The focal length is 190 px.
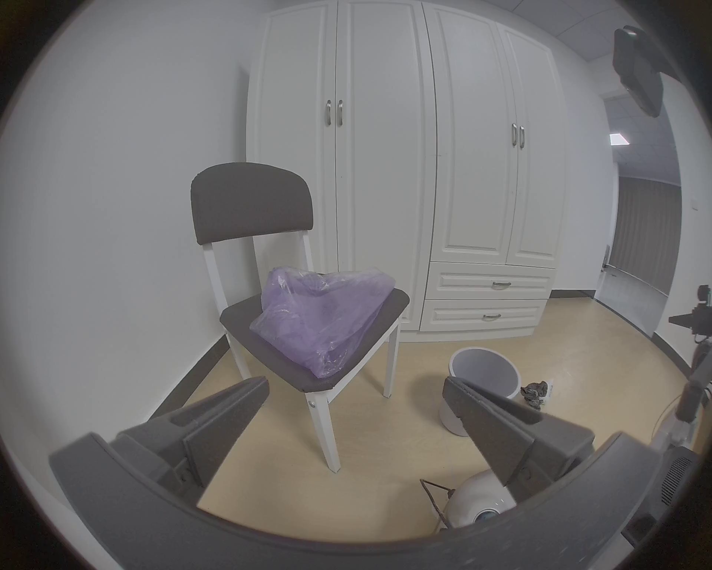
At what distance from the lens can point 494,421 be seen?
0.168ft

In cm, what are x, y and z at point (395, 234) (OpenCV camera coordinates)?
(16.2, -21.3, 76.7)

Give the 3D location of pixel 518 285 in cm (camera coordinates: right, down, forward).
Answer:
(83.6, -0.4, 80.5)

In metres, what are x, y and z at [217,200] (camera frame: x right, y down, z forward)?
(-0.330, -0.203, 0.373)

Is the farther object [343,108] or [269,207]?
[343,108]

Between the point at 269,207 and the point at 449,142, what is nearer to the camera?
the point at 269,207

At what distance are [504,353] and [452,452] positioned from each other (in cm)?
64.7

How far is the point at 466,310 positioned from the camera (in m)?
0.880

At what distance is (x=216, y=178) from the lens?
36.1cm

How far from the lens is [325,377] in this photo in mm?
234

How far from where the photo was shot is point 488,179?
642 millimetres

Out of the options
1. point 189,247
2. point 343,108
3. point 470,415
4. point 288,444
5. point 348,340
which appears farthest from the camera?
point 189,247

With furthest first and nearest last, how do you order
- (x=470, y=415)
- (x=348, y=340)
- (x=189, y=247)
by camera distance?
1. (x=189, y=247)
2. (x=348, y=340)
3. (x=470, y=415)

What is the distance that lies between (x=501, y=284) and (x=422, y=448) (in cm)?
80.2

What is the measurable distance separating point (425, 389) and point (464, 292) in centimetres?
47.8

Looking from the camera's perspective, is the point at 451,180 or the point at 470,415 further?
the point at 451,180

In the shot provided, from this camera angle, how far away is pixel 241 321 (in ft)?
1.236

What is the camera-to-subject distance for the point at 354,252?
810mm

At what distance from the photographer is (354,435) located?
0.529 meters

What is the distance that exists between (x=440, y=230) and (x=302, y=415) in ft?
2.940

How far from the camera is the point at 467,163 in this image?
2.063ft

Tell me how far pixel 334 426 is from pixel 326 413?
37.0 centimetres

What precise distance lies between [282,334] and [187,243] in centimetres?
76.3
